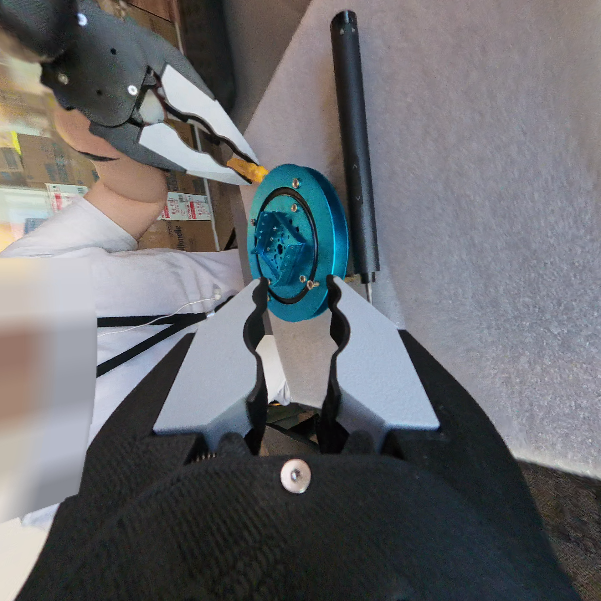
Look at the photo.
est. distance the surface at (598,55) to the surface at (13,31)	24.3 centimetres.
the surface at (367,374) depth from viewpoint	7.7 centimetres.
point-to-point distance the surface at (343,234)–the surface at (140,422)	13.9 centimetres.
